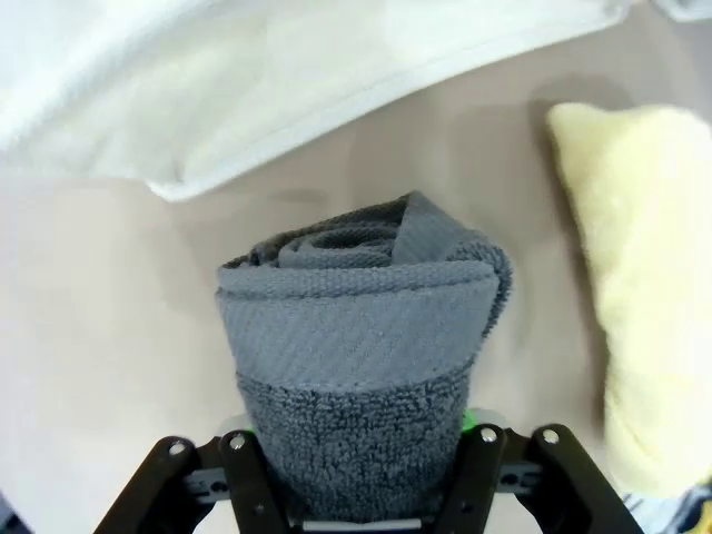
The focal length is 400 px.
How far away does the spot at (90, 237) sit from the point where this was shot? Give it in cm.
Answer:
approximately 17.8 centimeters
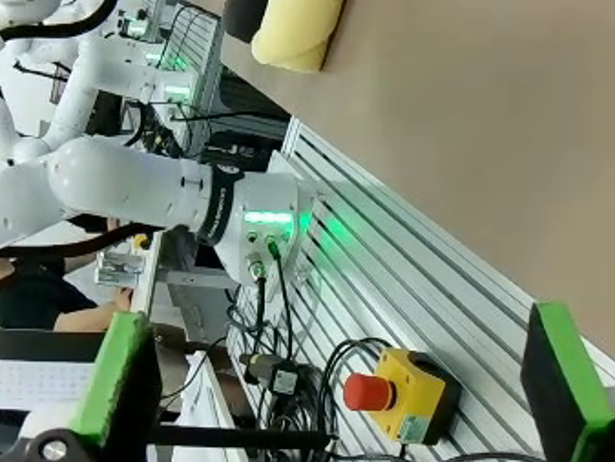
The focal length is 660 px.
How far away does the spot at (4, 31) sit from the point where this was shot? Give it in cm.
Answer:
approximately 81.6 centimeters
